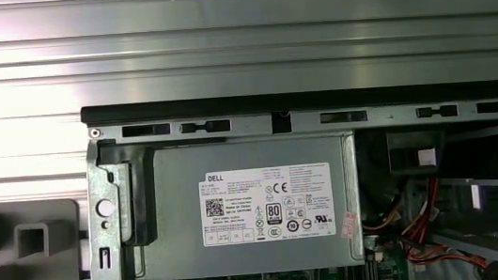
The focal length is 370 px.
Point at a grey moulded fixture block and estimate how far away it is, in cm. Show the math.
Position in the image: (46, 237)
Edge pixels: (14, 240), (69, 237)
Apparent span = sqrt((69 - 14)^2 + (240 - 237)^2) = 55 px
True span ≈ 4.8 cm
Depth = focal length * true span / apparent span = 370 * 4.8 / 55 = 32.3 cm
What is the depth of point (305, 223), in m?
0.22
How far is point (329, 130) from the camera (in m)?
0.21
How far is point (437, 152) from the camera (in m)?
0.22
